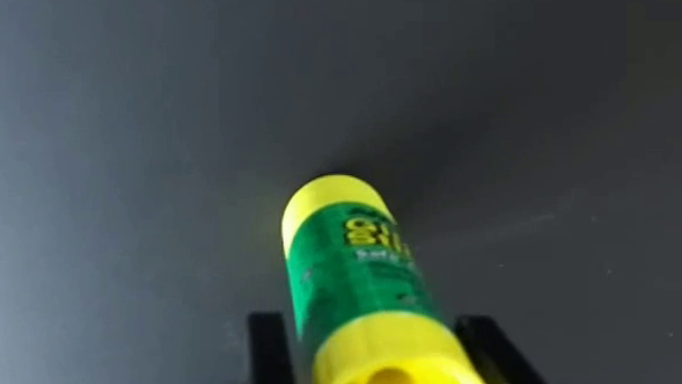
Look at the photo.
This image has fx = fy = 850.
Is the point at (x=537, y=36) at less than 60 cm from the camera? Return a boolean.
true
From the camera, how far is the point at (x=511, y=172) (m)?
0.261 m
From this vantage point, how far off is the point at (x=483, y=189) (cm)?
26.0 cm
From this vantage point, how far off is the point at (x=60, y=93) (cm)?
22.5 cm
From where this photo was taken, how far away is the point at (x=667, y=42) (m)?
0.260 m
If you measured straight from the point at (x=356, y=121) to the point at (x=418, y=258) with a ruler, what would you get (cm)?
4.7 cm
